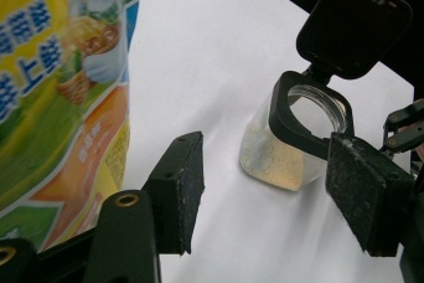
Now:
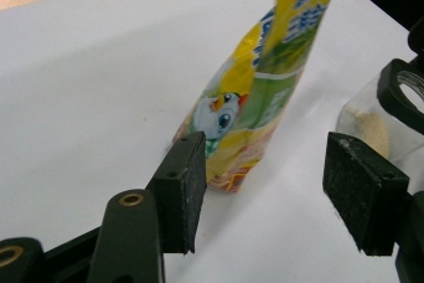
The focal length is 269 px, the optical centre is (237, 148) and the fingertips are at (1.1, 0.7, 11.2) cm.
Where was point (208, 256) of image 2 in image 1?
out of view
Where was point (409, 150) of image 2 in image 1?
[314, 179]
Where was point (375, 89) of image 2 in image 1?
[268, 112]
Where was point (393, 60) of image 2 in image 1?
[284, 73]
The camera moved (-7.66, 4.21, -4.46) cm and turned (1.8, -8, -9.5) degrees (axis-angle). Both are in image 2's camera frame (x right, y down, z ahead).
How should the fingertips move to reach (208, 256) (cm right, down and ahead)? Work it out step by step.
Match in image 1: out of view, so can't triangulate
Depth ~ 19.9 cm
Right of the camera = (x - centre x) * depth / focal length = (208 - 237) * 19.9 / 269 = -2.1 cm
Down from the camera = (y - centre y) * depth / focal length = (256 - 148) * 19.9 / 269 = 8.0 cm
Offset = (right, down, depth) - fingertips = (-2.1, 8.0, 19.9) - (1.1, 0.7, 11.2) = (-3.2, 7.3, 8.7) cm
Would closing now pinch that exact spot? no
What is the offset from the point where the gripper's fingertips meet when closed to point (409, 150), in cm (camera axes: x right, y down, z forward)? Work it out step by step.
Match in image 1: (314, 179)
Lens distortion: small
Corrected for the turn = (314, 179) rotated by (-1.8, 8, 9.5) degrees = (350, 206)
Disparity in x = 350 - 409 = -59 px
Pixels from centre = 350 - 237 = 113 px
Depth = (focal length * move right - pixels from centre * move ahead) / disparity = (269 * (-7.66) - 113 * (-4.46)) / (-59) = (-2060.54 - (-503.98)) / (-59) = -1556.56 / (-59) = 26.4 cm
Right of the camera = (x - centre x) * depth / focal length = (409 - 237) * 26.4 / 269 = 16.9 cm
Down from the camera = (y - centre y) * depth / focal length = (150 - 148) * 26.4 / 269 = 0.2 cm
Offset = (right, down, depth) - fingertips = (16.9, 0.2, 26.4) - (1.1, 0.7, 11.2) = (15.8, -0.5, 15.2) cm
Would closing now pinch that exact spot? no
